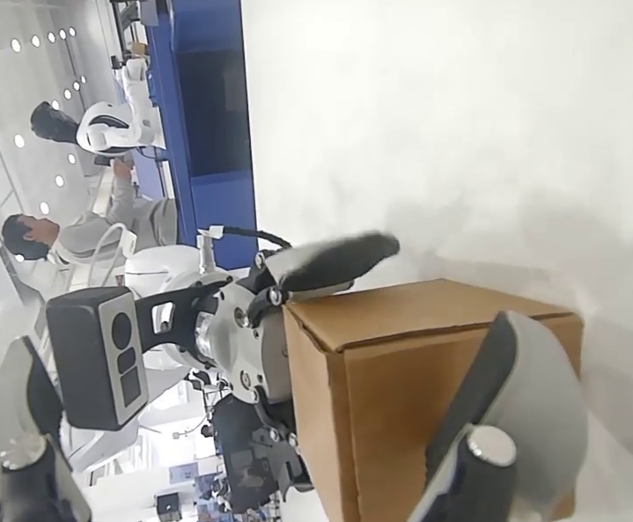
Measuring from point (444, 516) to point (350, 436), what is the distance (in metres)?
0.073

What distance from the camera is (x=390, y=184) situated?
264mm

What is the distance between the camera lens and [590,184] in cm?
14.8

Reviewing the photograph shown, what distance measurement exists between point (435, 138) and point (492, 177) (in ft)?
0.137

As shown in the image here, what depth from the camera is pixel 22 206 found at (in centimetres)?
539.0

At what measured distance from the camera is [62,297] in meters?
0.175

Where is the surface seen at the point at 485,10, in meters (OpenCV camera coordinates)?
(0.062, -0.093, 0.178)

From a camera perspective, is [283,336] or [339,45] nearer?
[283,336]

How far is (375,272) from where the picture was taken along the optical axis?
29.4 centimetres

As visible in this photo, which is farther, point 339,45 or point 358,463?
point 339,45

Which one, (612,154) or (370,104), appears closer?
(612,154)

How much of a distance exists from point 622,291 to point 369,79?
0.184m

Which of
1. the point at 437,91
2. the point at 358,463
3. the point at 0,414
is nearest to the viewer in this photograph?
the point at 0,414

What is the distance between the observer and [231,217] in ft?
3.318

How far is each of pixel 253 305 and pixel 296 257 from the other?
39mm

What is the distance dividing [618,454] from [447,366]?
63 millimetres

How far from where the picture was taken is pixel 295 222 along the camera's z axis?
1.478 ft

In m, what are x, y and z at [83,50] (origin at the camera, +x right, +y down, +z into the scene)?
(-3.366, -3.164, 5.949)

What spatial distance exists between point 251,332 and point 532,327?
15.3 centimetres

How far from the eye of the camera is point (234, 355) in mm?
239

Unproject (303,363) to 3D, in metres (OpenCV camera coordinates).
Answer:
(-0.003, 0.040, 0.166)

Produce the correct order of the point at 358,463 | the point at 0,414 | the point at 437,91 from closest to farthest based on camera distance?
the point at 0,414 < the point at 358,463 < the point at 437,91

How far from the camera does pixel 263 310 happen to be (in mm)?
223
